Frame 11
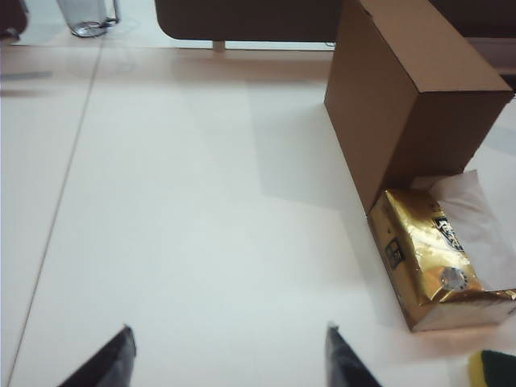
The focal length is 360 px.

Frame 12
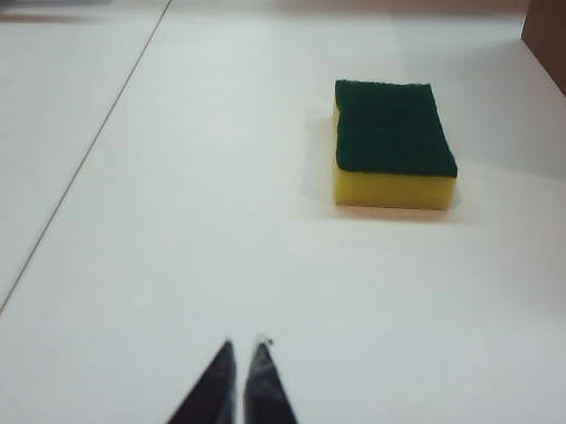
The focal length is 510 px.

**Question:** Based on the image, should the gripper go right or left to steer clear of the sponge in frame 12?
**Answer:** Left.

